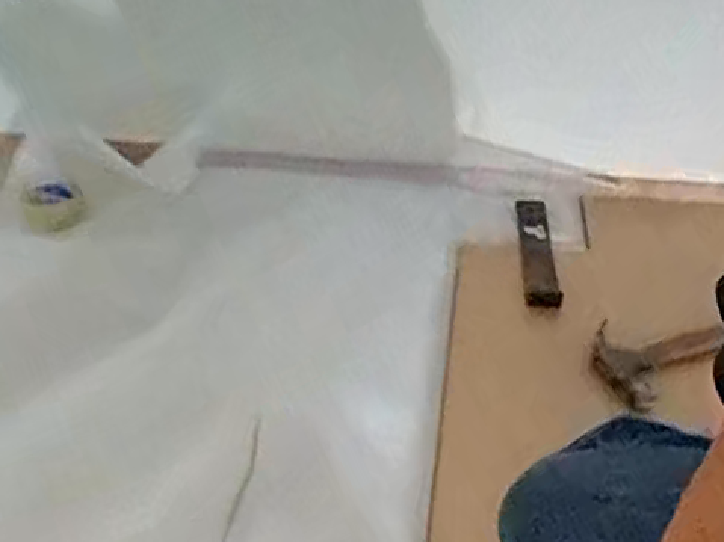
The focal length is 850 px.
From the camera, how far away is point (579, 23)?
1.64m

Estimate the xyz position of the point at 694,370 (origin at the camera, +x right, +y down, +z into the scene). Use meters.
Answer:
(0.432, 0.129, 1.097)

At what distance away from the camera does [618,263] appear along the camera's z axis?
1.47 meters

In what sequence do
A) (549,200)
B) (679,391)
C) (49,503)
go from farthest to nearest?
(549,200)
(49,503)
(679,391)

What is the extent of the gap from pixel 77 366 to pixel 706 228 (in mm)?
1076

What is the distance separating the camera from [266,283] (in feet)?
4.41

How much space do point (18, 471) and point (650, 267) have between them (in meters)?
1.04

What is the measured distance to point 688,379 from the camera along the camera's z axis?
3.555ft

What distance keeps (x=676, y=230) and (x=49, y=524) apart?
112.5cm

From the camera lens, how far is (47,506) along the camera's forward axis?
119.1 centimetres

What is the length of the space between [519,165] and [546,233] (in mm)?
157

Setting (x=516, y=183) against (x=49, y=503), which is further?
(x=516, y=183)

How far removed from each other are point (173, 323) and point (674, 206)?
910 millimetres

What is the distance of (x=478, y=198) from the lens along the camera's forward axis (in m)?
1.47

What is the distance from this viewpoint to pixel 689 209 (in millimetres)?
1527

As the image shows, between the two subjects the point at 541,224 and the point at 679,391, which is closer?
the point at 679,391

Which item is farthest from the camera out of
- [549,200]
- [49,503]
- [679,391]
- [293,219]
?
[549,200]

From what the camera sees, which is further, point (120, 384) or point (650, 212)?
point (650, 212)

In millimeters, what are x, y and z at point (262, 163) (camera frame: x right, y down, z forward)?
(-183, -197, 1578)

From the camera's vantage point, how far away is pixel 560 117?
165.3 centimetres

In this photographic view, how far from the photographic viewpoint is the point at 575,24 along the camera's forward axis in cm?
163.0

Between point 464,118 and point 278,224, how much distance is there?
0.41 meters

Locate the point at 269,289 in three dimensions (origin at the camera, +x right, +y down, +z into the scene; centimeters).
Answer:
(-14.7, 2.9, 136.7)
